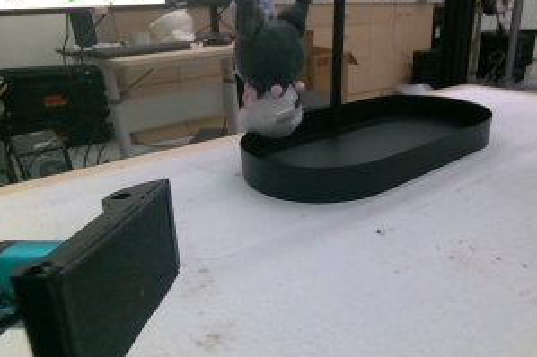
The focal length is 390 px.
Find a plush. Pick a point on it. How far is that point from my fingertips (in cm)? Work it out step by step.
Where the fingertips would meet: at (356, 201), depth ≈ 11.4 cm
Plush: at (268, 49), depth ≈ 31.9 cm
Ahead = object depth − fingertip depth = 31.9 − 11.4 = 20.5 cm
Right of the fingertips ≈ -5.5 cm
Down from the fingertips ≈ -11.1 cm
Straight-line distance = √(ahead² + right² + down²) = √(20.5² + (-5.5)² + (-11.1)²) = 24.0 cm
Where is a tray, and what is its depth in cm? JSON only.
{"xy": [363, 144], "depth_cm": 42.1}
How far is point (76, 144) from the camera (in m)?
2.409
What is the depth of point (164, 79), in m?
2.276
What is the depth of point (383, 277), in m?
0.218
